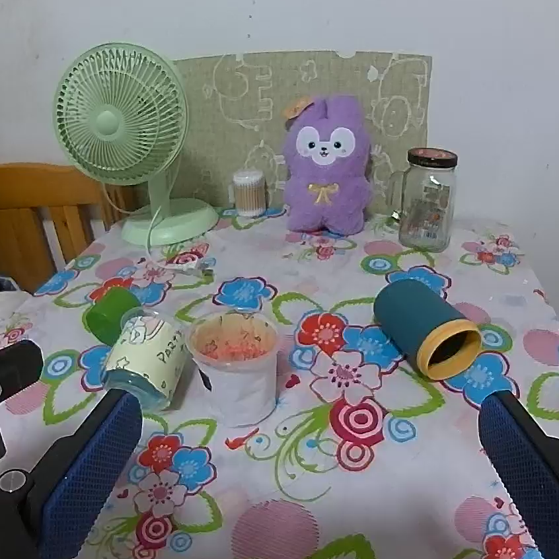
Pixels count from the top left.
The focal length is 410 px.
Would moving the gripper rightward in the image take it from the purple plush toy toward the green fan? No.
To move the view from the purple plush toy over to the green fan, should the camera pan right or left? Left.
If the photo is trimmed a little at a time from the bottom, which of the purple plush toy or the green fan gets cut off first? The purple plush toy.
If detections are sorted by top-left-origin y in ascending order, which comes first, the green fan or the purple plush toy? The green fan.
